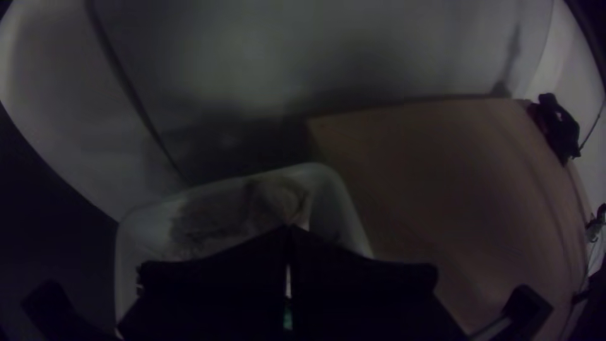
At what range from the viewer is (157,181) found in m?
0.699

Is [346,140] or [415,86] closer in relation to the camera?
[346,140]

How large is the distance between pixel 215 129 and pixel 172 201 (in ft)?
0.934

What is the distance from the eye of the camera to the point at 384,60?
47.3cm

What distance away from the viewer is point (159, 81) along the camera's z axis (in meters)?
0.413

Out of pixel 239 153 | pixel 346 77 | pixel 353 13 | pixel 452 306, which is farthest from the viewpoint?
pixel 239 153

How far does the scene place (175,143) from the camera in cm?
57.7

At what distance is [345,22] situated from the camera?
1.258 feet

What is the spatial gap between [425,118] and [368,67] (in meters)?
0.193

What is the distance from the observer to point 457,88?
0.561 m

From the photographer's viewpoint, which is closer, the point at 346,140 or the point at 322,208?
the point at 322,208

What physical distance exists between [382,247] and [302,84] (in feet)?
1.347

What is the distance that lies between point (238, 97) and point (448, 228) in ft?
1.717

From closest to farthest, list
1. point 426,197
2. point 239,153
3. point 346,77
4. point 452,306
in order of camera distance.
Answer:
point 452,306 < point 426,197 < point 346,77 < point 239,153

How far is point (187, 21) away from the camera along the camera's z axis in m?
0.323

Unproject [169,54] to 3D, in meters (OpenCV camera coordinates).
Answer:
(-0.257, -0.261, 0.370)

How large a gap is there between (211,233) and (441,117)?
0.588m

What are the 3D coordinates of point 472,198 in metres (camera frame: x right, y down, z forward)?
(0.346, 0.045, 0.297)

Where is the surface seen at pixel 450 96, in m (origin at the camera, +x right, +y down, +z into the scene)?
(0.587, -0.283, 0.587)

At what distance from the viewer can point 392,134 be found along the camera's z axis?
1.318ft

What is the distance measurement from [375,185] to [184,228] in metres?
0.362

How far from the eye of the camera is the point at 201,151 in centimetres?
62.8
